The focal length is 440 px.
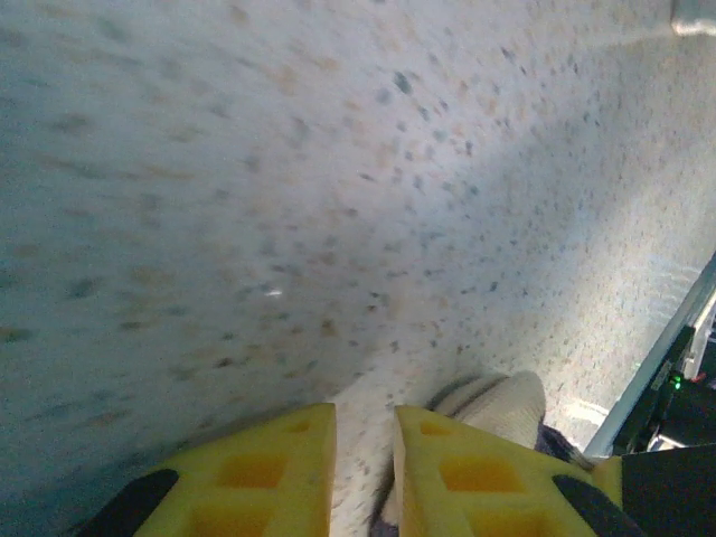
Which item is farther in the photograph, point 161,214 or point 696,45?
point 696,45

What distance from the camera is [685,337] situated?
0.459m

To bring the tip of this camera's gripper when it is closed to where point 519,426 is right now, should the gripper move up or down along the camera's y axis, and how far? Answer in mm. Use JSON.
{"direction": "down", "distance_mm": 19}

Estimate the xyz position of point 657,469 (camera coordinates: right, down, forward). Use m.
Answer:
(0.098, 0.066, 0.141)

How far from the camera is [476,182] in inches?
4.52

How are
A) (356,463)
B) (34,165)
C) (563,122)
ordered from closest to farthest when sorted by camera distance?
(34,165), (356,463), (563,122)

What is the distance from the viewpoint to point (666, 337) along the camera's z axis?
0.411 metres

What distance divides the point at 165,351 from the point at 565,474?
2.47 inches

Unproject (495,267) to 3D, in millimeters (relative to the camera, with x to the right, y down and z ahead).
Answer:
(42, 0, 135)

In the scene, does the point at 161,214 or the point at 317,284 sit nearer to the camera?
the point at 161,214

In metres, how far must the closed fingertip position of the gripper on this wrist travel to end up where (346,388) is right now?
0.011

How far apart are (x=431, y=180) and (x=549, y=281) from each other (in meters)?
0.092

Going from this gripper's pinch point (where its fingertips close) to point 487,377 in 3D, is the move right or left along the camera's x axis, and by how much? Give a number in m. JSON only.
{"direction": "right", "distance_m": 0.042}

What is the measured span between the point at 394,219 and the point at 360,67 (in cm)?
3.2

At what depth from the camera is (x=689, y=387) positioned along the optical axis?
0.402m

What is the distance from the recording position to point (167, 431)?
0.072m

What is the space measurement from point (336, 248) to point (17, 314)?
51mm

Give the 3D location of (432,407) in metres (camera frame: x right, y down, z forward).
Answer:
(0.022, 0.042, 0.131)

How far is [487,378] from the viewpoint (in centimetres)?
14.5

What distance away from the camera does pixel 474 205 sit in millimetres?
117

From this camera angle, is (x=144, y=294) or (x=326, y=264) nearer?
(x=144, y=294)

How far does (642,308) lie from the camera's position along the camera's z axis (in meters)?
0.298

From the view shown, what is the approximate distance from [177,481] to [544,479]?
5.2cm

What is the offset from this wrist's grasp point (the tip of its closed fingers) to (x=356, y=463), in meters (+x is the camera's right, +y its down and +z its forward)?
(-0.002, 0.016, 0.018)

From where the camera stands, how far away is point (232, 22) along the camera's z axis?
61 mm

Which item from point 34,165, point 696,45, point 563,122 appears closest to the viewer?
point 34,165

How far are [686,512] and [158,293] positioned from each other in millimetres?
155
